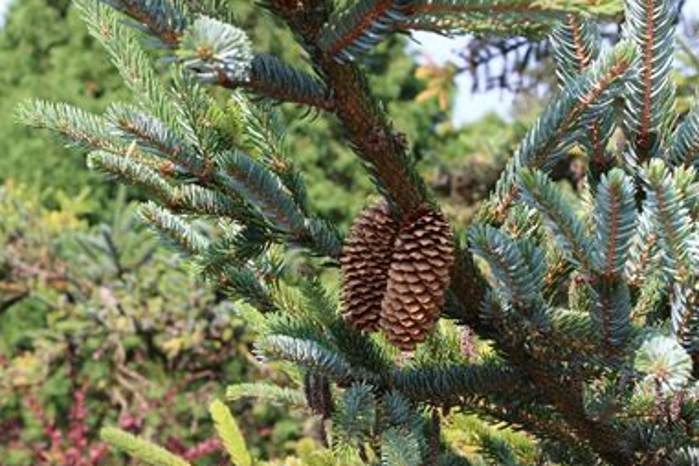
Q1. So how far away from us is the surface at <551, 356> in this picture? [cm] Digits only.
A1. 120.6

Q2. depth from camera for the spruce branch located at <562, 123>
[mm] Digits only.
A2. 1154

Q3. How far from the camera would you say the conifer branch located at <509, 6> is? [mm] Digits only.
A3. 955

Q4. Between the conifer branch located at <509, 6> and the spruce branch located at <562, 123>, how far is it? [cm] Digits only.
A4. 21.3

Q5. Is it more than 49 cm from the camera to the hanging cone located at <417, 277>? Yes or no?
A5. yes

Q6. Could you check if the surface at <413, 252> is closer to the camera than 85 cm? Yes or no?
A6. no

